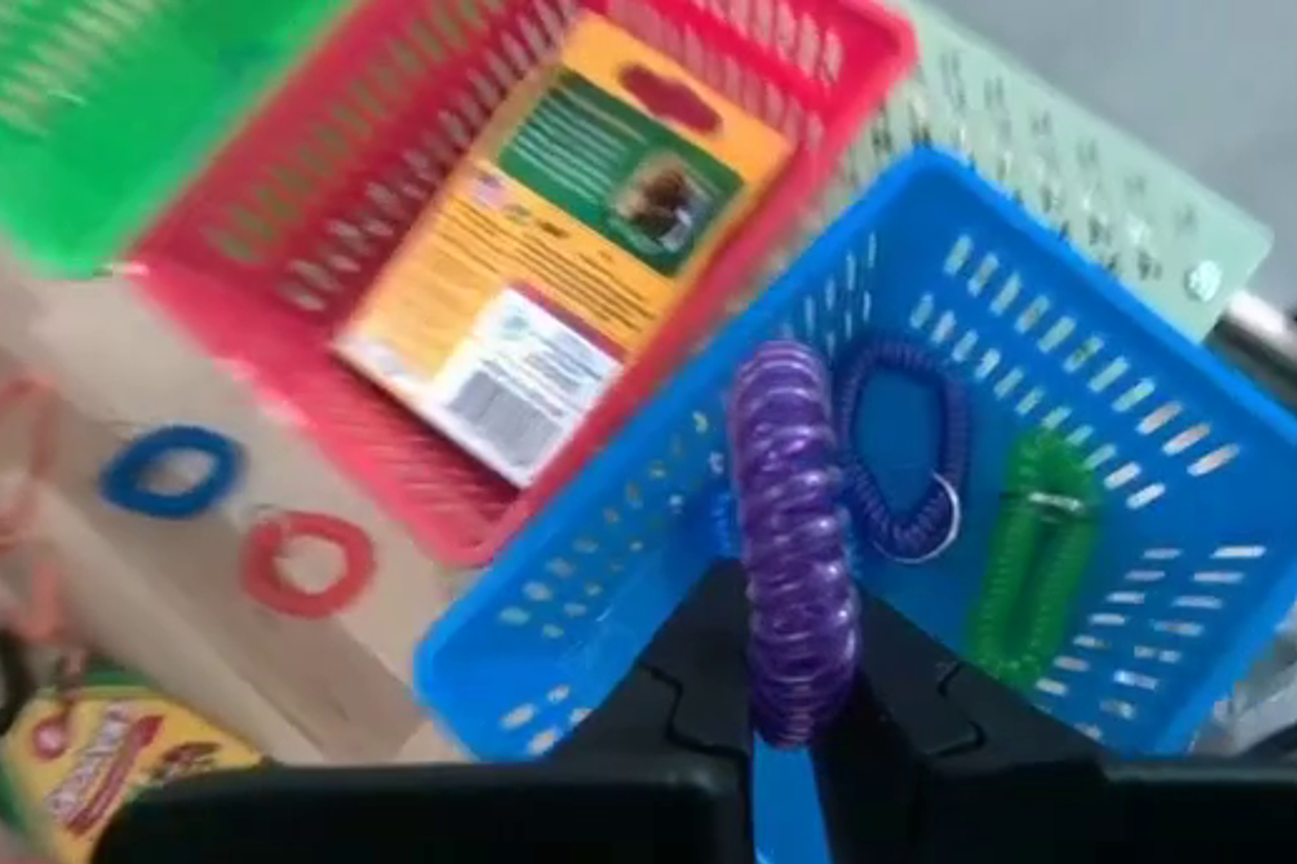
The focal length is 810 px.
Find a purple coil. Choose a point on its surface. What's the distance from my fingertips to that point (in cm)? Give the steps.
Where the fingertips would meet: pixel (789, 584), depth ≈ 10.9 cm
Purple coil: pixel (779, 421), depth ≈ 7.9 cm
Ahead = object depth − fingertip depth = 7.9 − 10.9 = -3.0 cm
Right of the fingertips ≈ -0.4 cm
Down from the fingertips ≈ -2.1 cm
Distance = √(ahead² + right² + down²) = √((-3.0)² + (-0.4)² + (-2.1)²) = 3.7 cm
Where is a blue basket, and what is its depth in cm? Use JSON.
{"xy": [1235, 497], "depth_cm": 16.4}
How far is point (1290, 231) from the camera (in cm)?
121.0
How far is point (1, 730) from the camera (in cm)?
34.1
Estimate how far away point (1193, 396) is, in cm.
16.0
